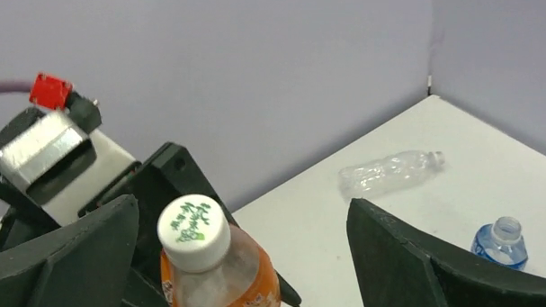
<question>An arrow drawn on the photo from the small blue-labelled bottle near (499, 241) to the cap near (192, 225) points which way horizontally, left or right?</question>
<answer>left</answer>
<question>To reach the small blue-labelled bottle near (499, 241) starting at the orange bottle near (221, 291), which would be the wrong way to move in the image, right or left?</question>
<answer>left</answer>
<question>Moving straight from the camera at a steady speed, which of the small blue-labelled bottle near (499, 241) or the cap near (192, 225) would be reached sooner?</question>
<answer>the cap</answer>
<question>Sorting by position in the frame with the highest in the image listed first, which of the cap near (192, 225) or the orange bottle near (221, 291) comes first?</question>
<answer>the cap</answer>
<question>If the lens is focused on the cap near (192, 225), should I tell the photographer to turn the focus nearer or farther to sharpen the small blue-labelled bottle near (499, 241)?</question>
<answer>farther</answer>
